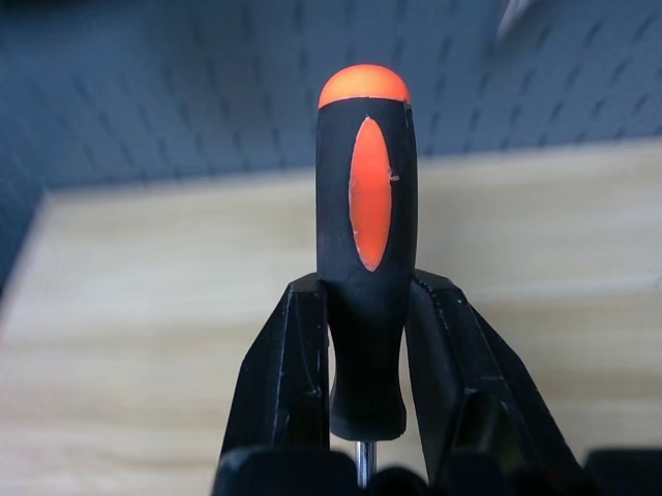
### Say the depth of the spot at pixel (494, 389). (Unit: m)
0.065 m

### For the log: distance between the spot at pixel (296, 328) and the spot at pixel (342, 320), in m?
0.021 m

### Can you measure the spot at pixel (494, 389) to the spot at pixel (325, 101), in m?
0.069 m

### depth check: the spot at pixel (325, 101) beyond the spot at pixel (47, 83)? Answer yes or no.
No

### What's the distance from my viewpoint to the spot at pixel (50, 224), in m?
0.321 m

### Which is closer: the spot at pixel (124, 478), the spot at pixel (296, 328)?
The spot at pixel (296, 328)

